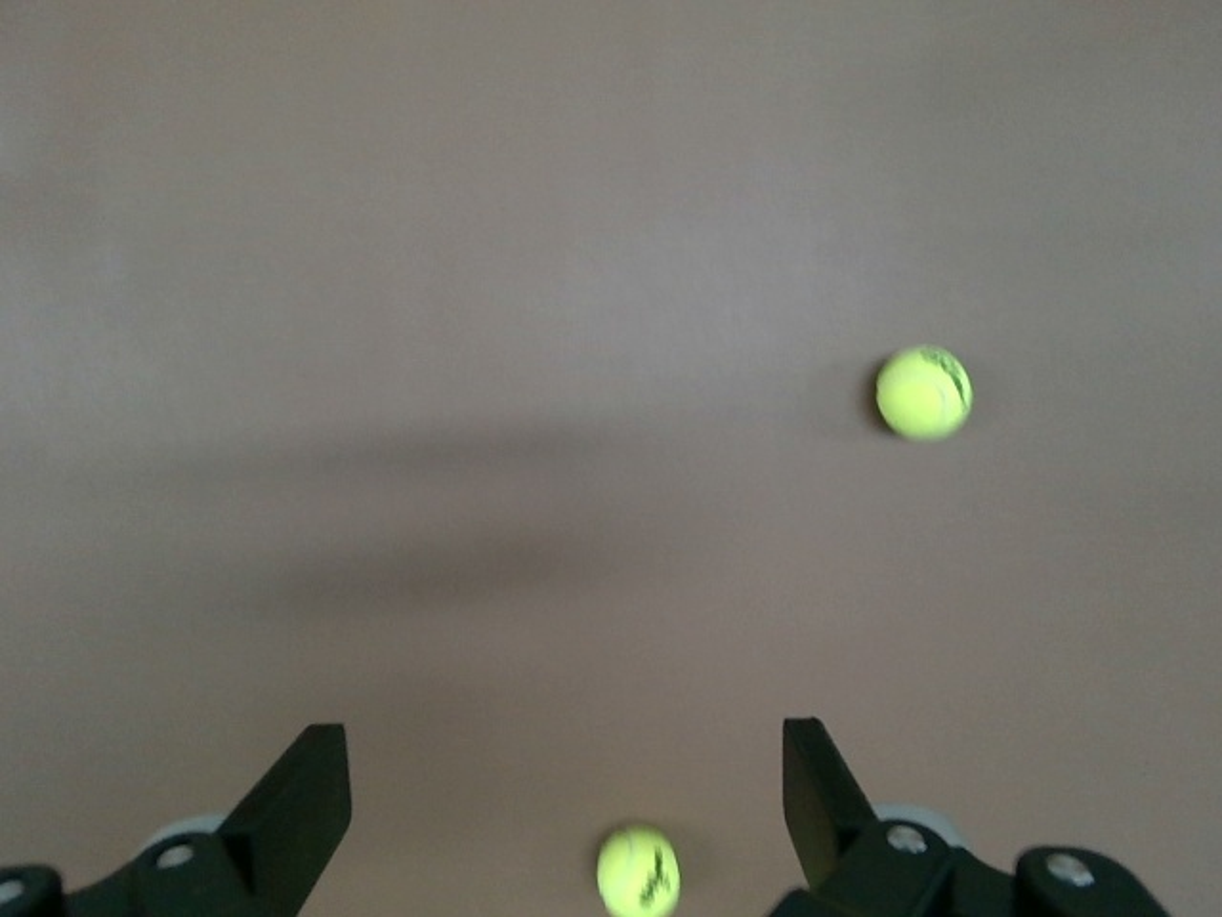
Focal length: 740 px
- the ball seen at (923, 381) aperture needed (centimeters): 7
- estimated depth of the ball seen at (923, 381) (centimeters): 54
